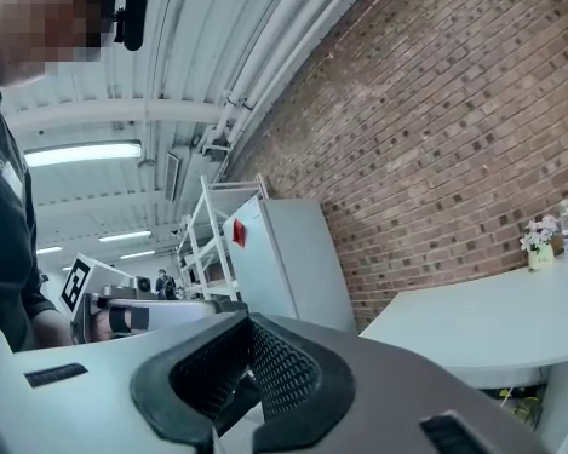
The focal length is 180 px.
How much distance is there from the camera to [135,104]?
3.378 feet

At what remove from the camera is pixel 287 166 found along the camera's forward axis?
155.6 centimetres

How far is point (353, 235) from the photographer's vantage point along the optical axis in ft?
3.999

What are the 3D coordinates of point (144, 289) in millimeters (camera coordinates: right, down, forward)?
(-179, 86, 191)

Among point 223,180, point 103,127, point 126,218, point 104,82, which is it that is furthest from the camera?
point 126,218

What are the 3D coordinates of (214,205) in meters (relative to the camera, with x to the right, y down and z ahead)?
(-0.644, -0.206, 1.627)

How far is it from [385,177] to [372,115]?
37.5cm

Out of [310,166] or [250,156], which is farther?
[250,156]

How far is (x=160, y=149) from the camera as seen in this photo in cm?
185.2

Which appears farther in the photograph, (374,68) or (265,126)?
(265,126)

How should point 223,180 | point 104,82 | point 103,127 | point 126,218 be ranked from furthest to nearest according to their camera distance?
point 126,218
point 223,180
point 103,127
point 104,82

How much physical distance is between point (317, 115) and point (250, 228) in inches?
38.23

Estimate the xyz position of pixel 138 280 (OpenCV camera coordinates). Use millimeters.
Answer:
(-189, 74, 191)

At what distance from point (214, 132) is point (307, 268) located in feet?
5.054

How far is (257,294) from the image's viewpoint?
1.075m

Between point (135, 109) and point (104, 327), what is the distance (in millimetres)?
1770

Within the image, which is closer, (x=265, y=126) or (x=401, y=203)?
(x=401, y=203)

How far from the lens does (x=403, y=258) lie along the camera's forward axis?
98.5 cm

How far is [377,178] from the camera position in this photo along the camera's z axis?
103.6cm

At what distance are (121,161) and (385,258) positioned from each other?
290.4 centimetres

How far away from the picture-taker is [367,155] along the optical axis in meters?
1.049

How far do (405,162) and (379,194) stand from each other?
0.741 feet

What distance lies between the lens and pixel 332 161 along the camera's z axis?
48.75 inches
